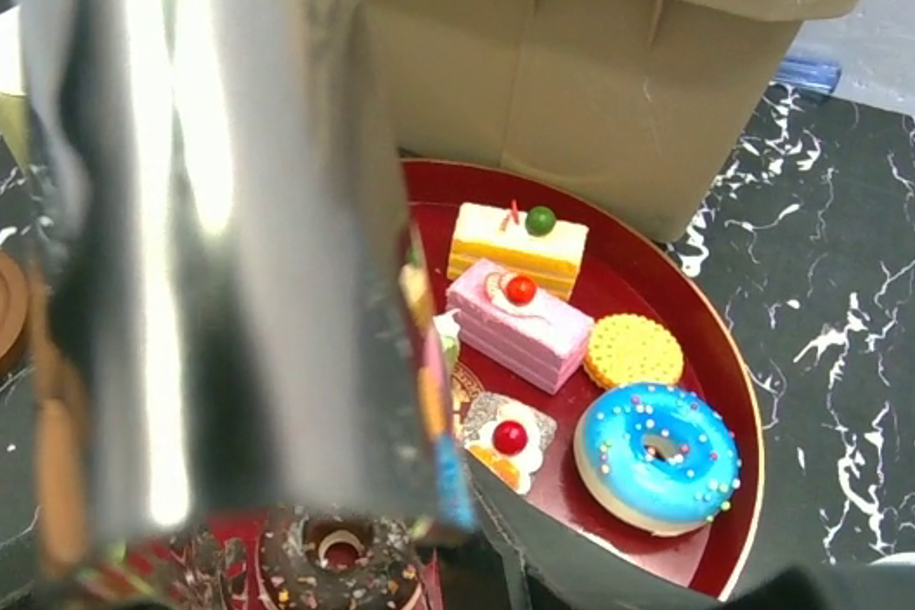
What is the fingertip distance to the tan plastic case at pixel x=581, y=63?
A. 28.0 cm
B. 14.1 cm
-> A
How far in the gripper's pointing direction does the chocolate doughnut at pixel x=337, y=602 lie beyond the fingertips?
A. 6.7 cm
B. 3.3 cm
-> B
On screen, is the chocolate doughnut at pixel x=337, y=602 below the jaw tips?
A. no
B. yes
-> B
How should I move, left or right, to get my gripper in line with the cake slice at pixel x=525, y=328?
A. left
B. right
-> B
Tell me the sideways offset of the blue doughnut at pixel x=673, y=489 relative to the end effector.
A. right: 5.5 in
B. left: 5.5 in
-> A
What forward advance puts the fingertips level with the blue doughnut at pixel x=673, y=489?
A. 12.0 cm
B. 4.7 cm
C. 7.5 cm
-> C
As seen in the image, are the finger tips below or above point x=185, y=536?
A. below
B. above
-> B
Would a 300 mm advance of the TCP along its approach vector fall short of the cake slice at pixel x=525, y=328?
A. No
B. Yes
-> A
